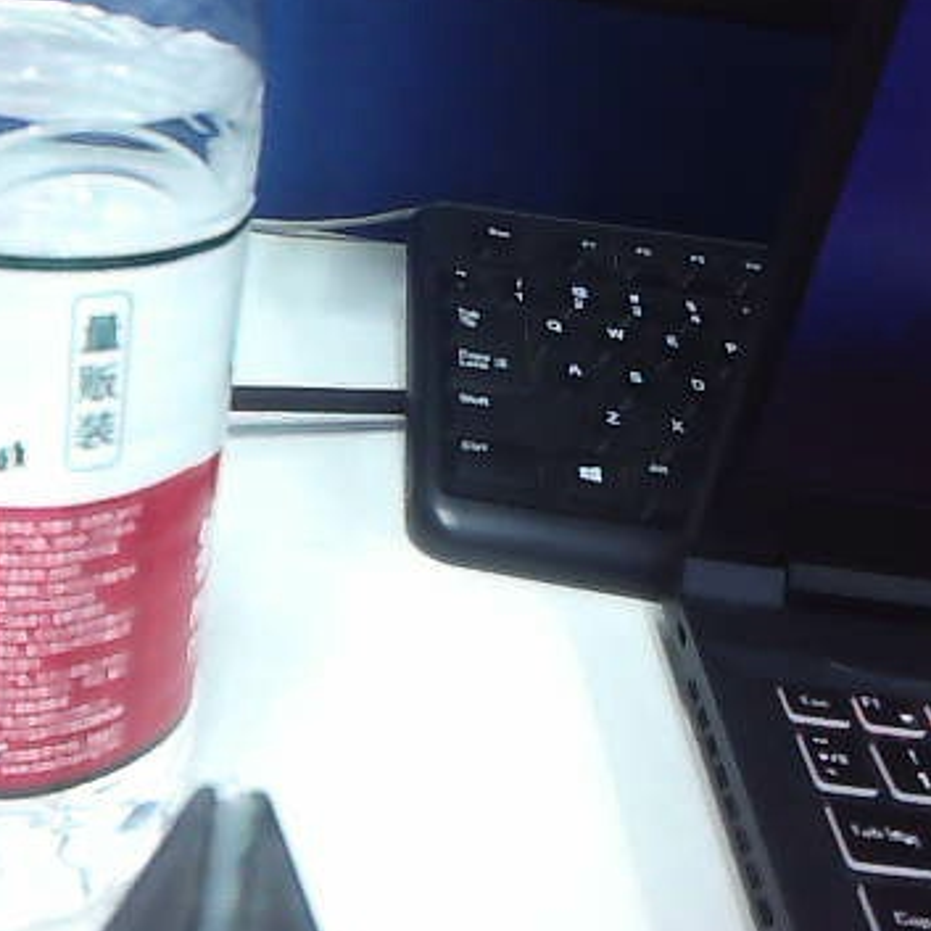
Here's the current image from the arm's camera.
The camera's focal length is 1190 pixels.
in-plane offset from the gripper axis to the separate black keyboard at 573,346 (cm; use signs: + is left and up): (-7.6, -10.3)
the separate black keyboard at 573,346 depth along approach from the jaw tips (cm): 25.1
